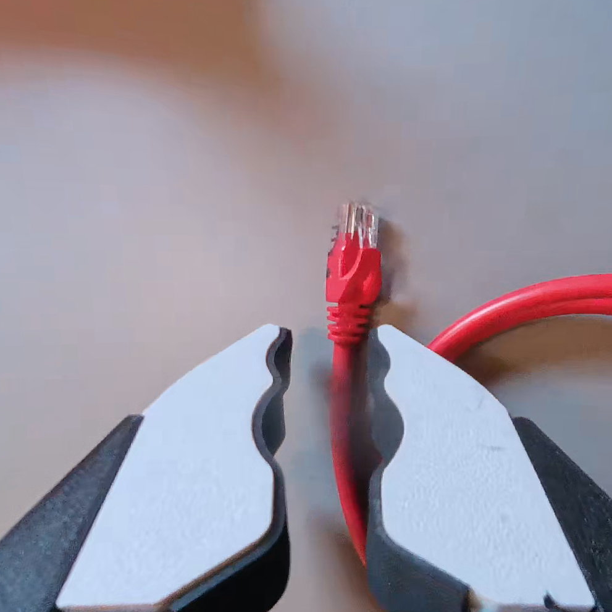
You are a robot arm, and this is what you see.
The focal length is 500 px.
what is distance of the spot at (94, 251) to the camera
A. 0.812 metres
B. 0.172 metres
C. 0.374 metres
B

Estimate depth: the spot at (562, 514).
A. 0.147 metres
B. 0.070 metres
B

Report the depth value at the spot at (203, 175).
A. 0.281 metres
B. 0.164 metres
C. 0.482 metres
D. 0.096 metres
B

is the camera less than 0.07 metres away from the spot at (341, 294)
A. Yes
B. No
B

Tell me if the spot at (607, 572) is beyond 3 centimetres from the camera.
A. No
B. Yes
B

